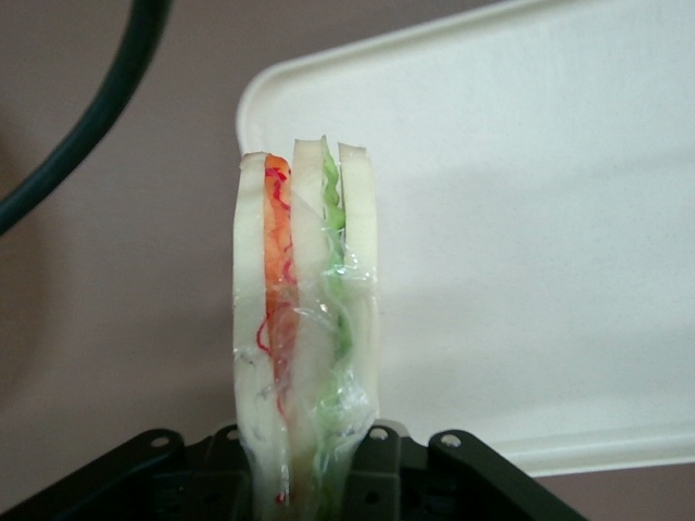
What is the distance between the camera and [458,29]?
0.233 m

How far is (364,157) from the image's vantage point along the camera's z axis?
0.524 feet

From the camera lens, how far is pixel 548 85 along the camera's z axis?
0.759 ft

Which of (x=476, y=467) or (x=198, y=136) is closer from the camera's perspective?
(x=476, y=467)

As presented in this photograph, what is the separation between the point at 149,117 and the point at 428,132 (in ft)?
0.577

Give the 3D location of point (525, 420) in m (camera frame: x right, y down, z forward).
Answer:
(0.109, 0.097, 0.262)

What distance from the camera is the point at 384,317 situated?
26.2 cm

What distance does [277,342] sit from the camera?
0.123 meters

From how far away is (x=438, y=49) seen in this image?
236mm

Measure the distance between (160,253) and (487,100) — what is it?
0.225 meters

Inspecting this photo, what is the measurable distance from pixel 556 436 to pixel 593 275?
10.3 cm

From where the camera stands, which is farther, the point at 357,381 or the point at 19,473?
the point at 19,473

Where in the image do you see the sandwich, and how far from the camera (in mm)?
[307,326], 124 mm

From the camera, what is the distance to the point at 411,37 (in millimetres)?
237

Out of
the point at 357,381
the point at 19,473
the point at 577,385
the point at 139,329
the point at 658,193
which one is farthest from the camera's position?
the point at 19,473

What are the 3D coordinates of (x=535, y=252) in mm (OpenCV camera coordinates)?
(109, -8, 246)

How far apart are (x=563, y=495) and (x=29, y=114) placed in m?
0.426

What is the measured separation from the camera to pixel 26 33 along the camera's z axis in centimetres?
27.0
